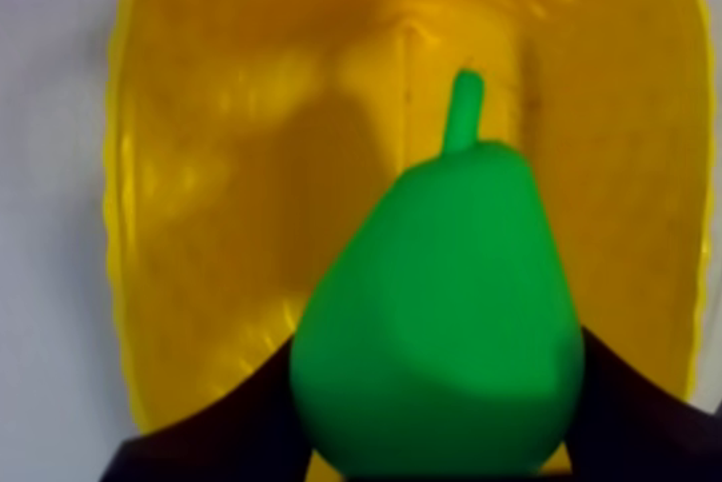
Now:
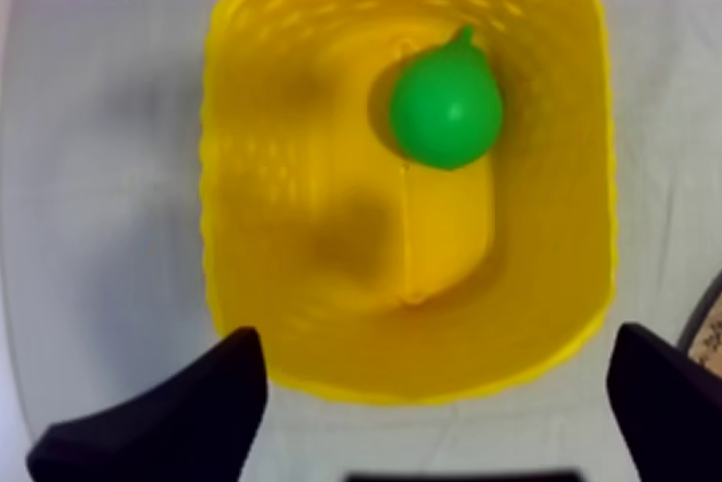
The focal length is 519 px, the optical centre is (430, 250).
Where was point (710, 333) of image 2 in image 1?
out of view
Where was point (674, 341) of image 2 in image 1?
[712, 409]
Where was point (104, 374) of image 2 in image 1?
[48, 416]
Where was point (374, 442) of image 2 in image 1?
out of view
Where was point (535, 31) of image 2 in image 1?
[599, 28]
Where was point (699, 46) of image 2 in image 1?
out of view
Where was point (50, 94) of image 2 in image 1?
out of view
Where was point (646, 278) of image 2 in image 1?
hidden
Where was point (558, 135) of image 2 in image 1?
[621, 181]
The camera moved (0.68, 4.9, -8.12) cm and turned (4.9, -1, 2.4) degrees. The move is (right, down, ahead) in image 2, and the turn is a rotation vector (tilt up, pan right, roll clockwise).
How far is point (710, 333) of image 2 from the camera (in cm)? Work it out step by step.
Match in image 1: out of view, so can't triangulate
Depth by eye: about 33.6 cm
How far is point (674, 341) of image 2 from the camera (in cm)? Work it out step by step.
Match in image 1: (712, 409)
Lens distortion: too large to triangulate
Depth by eye: about 35.0 cm
